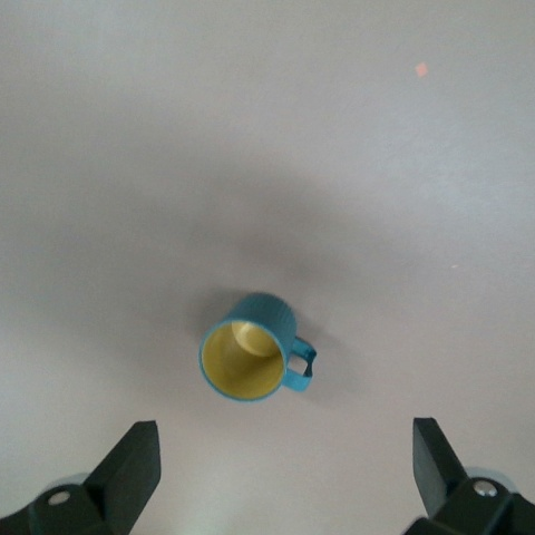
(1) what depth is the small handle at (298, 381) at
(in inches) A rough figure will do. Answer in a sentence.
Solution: The small handle at (298, 381) is at a depth of 16 inches.
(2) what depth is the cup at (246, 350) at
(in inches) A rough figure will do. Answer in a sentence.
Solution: The cup at (246, 350) is at a depth of 19 inches.
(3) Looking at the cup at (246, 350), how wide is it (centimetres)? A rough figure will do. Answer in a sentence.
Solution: To grasp the cup at (246, 350), the gripper must open about 10 centimetres.
